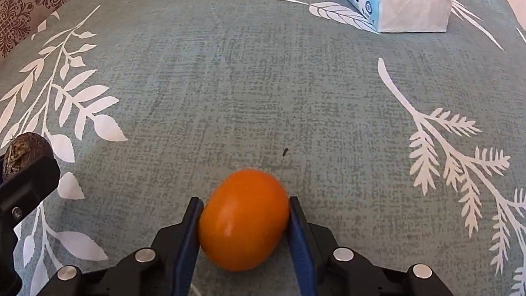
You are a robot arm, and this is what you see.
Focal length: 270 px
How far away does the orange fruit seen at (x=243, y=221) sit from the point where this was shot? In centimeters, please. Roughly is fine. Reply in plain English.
The depth of the orange fruit seen at (x=243, y=221) is 9 cm.
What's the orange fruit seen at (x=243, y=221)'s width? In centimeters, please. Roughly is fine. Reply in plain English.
The real width of the orange fruit seen at (x=243, y=221) is roughly 3 cm.
